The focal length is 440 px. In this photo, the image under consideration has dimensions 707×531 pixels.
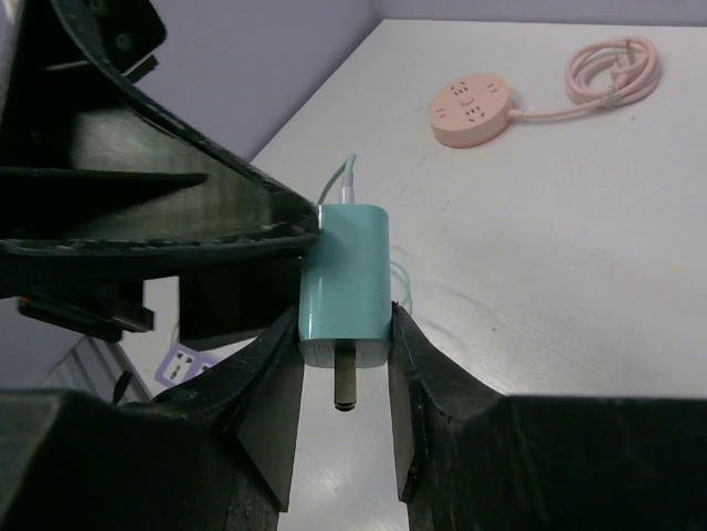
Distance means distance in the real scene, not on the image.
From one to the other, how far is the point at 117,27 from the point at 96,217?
0.118 metres

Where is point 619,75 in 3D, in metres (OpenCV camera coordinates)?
(0.275, -0.200, 0.460)

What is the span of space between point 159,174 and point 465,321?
329 mm

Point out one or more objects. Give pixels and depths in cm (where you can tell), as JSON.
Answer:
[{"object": "round pink socket hub", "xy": [476, 107], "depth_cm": 51.4}, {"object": "metal prong", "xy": [345, 387]}, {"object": "plug", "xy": [345, 276], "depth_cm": 12.3}]

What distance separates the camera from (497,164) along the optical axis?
1.608 feet

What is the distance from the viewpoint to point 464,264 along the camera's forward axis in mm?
438

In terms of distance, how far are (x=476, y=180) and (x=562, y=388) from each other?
9.66 inches

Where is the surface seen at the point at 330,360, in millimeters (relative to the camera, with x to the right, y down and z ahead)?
(-7, 21, 97)

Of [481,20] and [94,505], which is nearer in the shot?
[94,505]

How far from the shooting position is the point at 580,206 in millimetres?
418

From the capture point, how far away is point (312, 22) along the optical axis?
715mm

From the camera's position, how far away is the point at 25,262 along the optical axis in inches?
4.09

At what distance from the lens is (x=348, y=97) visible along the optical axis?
696 mm

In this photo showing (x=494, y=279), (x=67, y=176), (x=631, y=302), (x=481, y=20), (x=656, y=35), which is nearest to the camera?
(x=67, y=176)

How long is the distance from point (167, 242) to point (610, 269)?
0.370 meters

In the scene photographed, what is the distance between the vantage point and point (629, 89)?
0.447m

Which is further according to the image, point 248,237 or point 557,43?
point 557,43

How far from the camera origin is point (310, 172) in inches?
24.91
